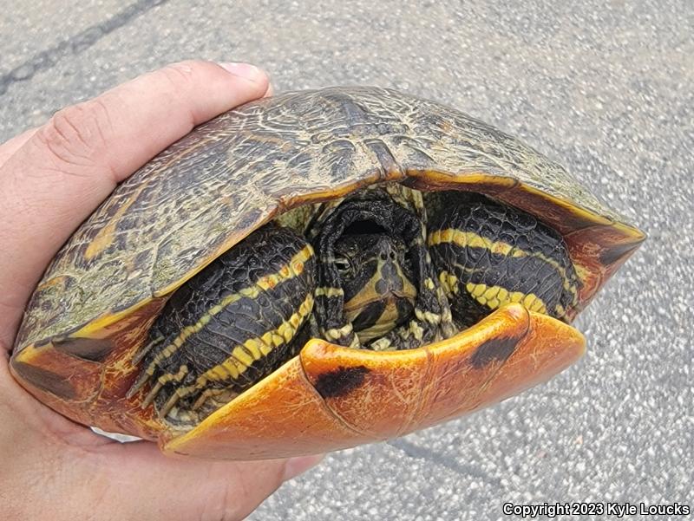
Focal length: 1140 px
Let me know the depth of the turtle shell.
A. 133 mm
B. 293 mm
C. 61 mm
D. 644 mm
Answer: B.
Let me know the depth of the point at 464,366.
A. 293 mm
B. 595 mm
C. 144 mm
D. 1208 mm
Answer: A.
Let me know the depth of the point at 36,167.
A. 167 mm
B. 340 mm
Answer: B.
Let me know the depth of the point at 328,179.
A. 290 mm
B. 140 mm
Answer: A.
Let me know the depth of the point at 324,281.
A. 312 mm
B. 74 mm
C. 152 mm
Answer: A.
